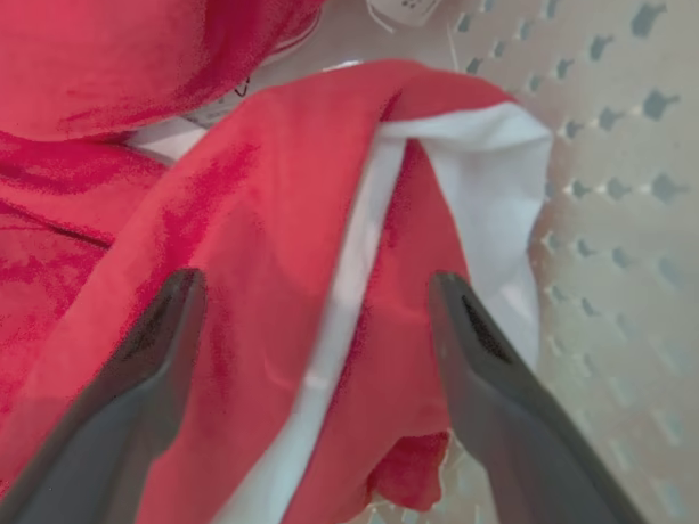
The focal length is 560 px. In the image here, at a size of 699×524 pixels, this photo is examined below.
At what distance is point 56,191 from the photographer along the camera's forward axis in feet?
0.48

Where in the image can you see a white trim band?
[357,242]

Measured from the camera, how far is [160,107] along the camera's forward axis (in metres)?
0.15

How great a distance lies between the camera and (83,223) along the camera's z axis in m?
0.14

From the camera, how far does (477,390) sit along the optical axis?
0.08m

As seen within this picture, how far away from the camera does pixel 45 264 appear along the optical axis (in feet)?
0.46

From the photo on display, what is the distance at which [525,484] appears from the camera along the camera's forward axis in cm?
7.1
